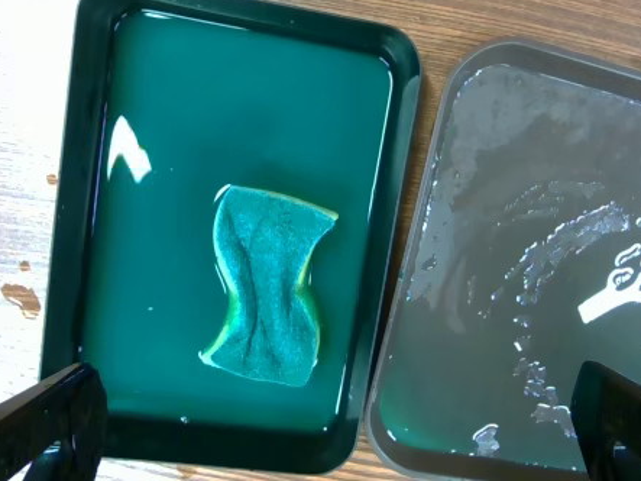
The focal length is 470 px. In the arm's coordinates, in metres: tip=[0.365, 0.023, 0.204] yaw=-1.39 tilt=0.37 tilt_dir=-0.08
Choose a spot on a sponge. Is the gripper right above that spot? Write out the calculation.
Sponge: at (272, 226)
Going straight down, the gripper lands at: (306, 249)
Error right in the picture ≈ -0.019 m
Error up in the picture ≈ 0.014 m
Picture right, in the arm's axes = (cos(yaw), sin(yaw)) = (cos(-1.39), sin(-1.39)) = (0.180, -0.984)
Picture up, in the arm's axes = (-sin(yaw), cos(yaw)) = (0.984, 0.180)
Move = error right · picture right + error up · picture up = -0.019 · (0.180, -0.984) + 0.014 · (0.984, 0.180) = (0.010, 0.021) m
New position = tip + move = (0.365, 0.023) + (0.010, 0.021) = (0.375, 0.044) m
Length of the move = √(0.010² + 0.021²) = 0.023 m
Lined up (within 0.02 m)? 0.023 ≥ 0.02, so no
